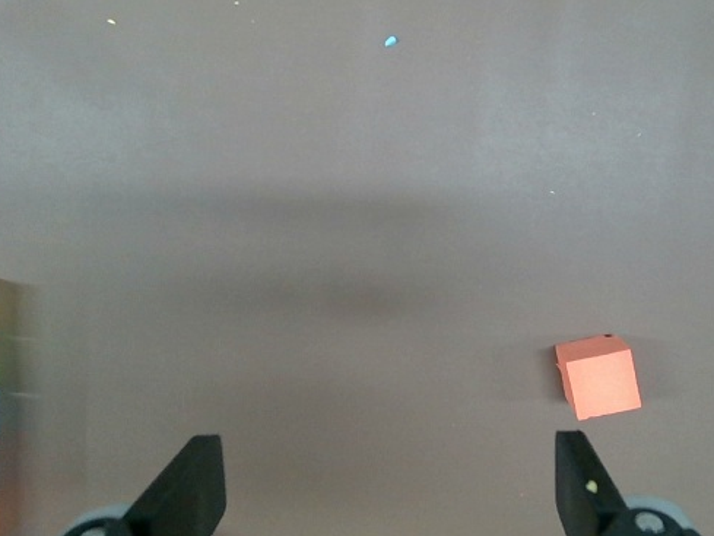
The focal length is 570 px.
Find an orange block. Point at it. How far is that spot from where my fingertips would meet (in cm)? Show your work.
Where the fingertips would meet: pixel (391, 440), depth ≈ 16.4 cm
Orange block: pixel (595, 364), depth ≈ 52.9 cm
Forward = object depth − fingertip depth = 52.9 − 16.4 = 36.5 cm
Right of the fingertips ≈ 16.7 cm
Down from the fingertips ≈ 6.2 cm
Distance = √(forward² + right² + down²) = √(36.5² + 16.7² + 6.2²) = 40.6 cm
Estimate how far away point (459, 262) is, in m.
0.585
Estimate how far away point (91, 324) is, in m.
0.617
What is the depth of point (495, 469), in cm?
60.8
